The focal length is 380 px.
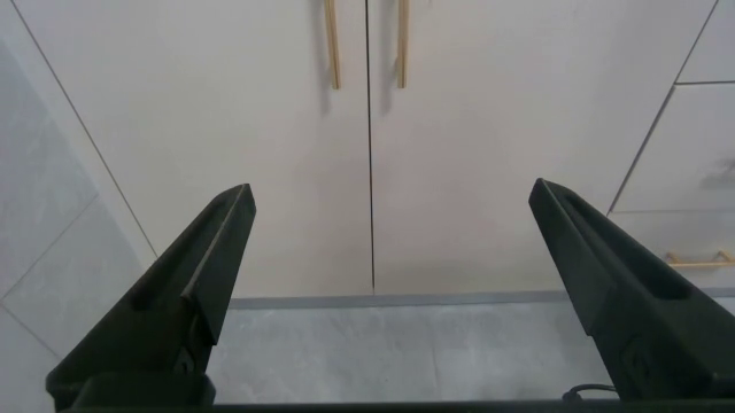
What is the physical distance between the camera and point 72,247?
1.796ft

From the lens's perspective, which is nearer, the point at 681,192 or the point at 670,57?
the point at 670,57

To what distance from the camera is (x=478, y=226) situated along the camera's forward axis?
0.67 m

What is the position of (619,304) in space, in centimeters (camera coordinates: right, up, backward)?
(5.6, -2.0, -8.1)

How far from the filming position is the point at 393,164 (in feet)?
1.90

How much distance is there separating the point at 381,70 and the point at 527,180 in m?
0.30

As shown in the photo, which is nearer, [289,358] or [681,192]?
[681,192]

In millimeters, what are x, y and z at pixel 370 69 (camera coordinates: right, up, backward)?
(5, 187, -479)

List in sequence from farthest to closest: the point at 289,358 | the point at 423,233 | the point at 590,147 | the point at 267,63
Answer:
the point at 289,358 > the point at 423,233 > the point at 590,147 > the point at 267,63

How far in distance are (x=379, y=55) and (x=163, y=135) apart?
33.1 centimetres

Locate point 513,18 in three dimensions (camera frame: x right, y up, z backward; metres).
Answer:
(0.178, 0.236, -0.442)

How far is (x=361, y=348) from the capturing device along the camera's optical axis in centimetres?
80.0

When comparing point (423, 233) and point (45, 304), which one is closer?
point (45, 304)

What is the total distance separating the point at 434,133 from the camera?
544 millimetres

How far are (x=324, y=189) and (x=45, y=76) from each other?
0.40 m

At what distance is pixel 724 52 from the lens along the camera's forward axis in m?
0.47

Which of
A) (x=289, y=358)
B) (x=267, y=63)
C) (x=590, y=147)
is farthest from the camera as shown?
(x=289, y=358)

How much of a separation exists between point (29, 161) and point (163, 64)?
222mm

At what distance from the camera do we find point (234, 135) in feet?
1.76

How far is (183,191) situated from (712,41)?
77.8cm

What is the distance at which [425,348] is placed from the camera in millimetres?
797

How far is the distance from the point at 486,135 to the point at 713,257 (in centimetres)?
61.3

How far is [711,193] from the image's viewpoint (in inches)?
24.97
